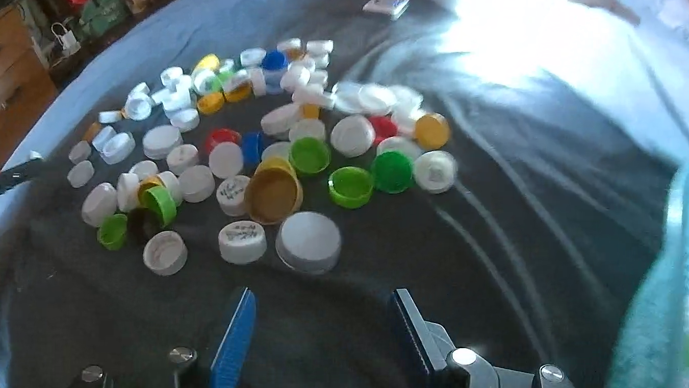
**Question:** How wide is the big white cap at 308,242 from the gripper's point of view in centimetres?
**Answer:** ~4.0 centimetres.

**Question:** More than 9 centimetres wide: is that true of the brown-yellow cap at 273,195?
**Answer:** Nope.

**Question:** Say the depth of the dark grey bedspread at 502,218. In centimetres, please.
**Answer:** ~19.8 centimetres.

